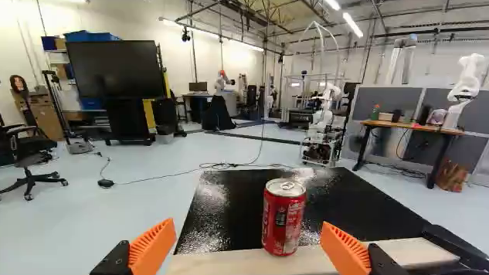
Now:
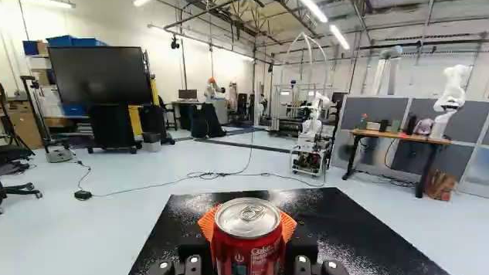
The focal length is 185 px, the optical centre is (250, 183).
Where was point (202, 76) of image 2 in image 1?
[211, 68]
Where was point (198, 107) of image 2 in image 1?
[209, 100]
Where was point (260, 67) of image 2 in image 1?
[270, 58]
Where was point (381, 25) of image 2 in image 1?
[396, 11]
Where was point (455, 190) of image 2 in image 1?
[467, 182]
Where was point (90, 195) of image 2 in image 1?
[113, 183]
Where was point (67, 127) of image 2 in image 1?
[85, 121]
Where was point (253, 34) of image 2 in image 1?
[264, 24]
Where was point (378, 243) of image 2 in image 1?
[377, 205]
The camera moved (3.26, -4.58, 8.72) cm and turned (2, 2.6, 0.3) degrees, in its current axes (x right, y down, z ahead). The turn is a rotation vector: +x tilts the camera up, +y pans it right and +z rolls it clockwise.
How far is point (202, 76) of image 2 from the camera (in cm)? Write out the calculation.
Match in image 1: (211, 68)
Lens distortion: small
With the camera's turn undone = (211, 68) rotated by (-2, -2.6, -0.3) degrees = (202, 76)
Shift in x = 202 − 202 = 0 px, too small to triangulate
Estimated depth ≈ 677.9 cm
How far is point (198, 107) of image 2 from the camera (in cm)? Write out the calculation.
Match in image 1: (209, 100)
Lens distortion: small
With the camera's turn undone = (209, 100) rotated by (-2, -2.6, -0.3) degrees = (200, 107)
Shift in x = 200 − 198 = 2 px, too small to triangulate
Estimated depth ≈ 599.9 cm
